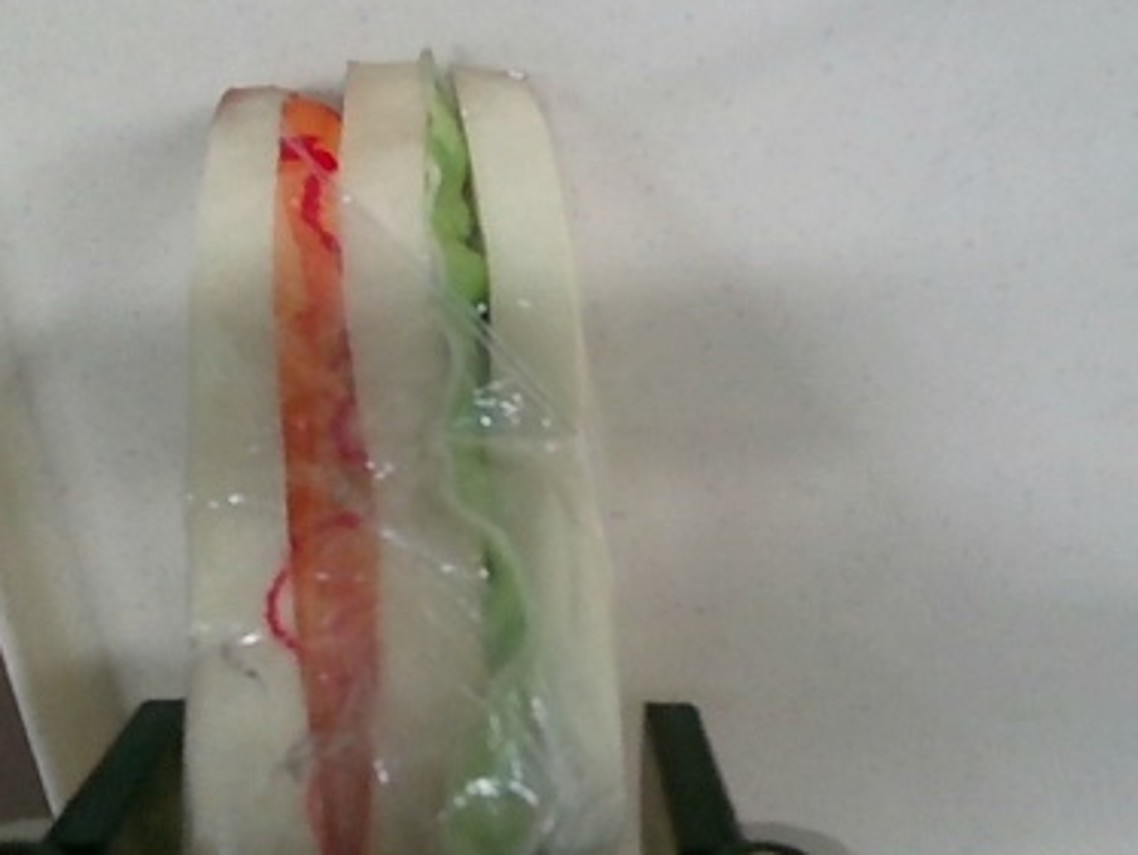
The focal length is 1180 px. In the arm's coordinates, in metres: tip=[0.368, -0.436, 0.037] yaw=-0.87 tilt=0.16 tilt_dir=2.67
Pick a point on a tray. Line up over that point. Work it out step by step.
Tray: pixel (993, 83)
Going straight down, the gripper lands at: (425, 749)
Error right in the picture ≈ 0.077 m
Error up in the picture ≈ 0.090 m
Picture right, in the arm's axes = (cos(yaw), sin(yaw)) = (cos(-0.87), sin(-0.87)) = (0.645, -0.764)
Picture up, in the arm's axes = (-sin(yaw), cos(yaw)) = (0.764, 0.645)
Move = error right × picture right + error up × picture up = 0.077 × (0.645, -0.764) + 0.090 × (0.764, 0.645) = (0.118, -0.001) m
Target = tip + move = (0.368, -0.436) + (0.118, -0.001) = (0.486, -0.437) m
Distance to move = √(0.118² + (-0.001)²) = 0.118 m
Already lined up (within 0.02 m)? 0.118 ≥ 0.02, so no
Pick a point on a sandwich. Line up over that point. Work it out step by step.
Sandwich: pixel (400, 543)
Going straight down, the gripper lands at: (425, 749)
Error right in the picture ≈ 0.004 m
Error up in the picture ≈ 0.040 m
Picture right, in the arm's axes = (cos(yaw), sin(yaw)) = (cos(-0.87), sin(-0.87)) = (0.645, -0.764)
Picture up, in the arm's axes = (-sin(yaw), cos(yaw)) = (0.764, 0.645)
Move = error right × picture right + error up × picture up = 0.004 × (0.645, -0.764) + 0.040 × (0.764, 0.645) = (0.033, 0.023) m
Target = tip + move = (0.368, -0.436) + (0.033, 0.023) = (0.401, -0.413) m
Distance to move = √(0.033² + 0.023²) = 0.040 m
Already lined up (within 0.02 m)? 0.040 ≥ 0.02, so no
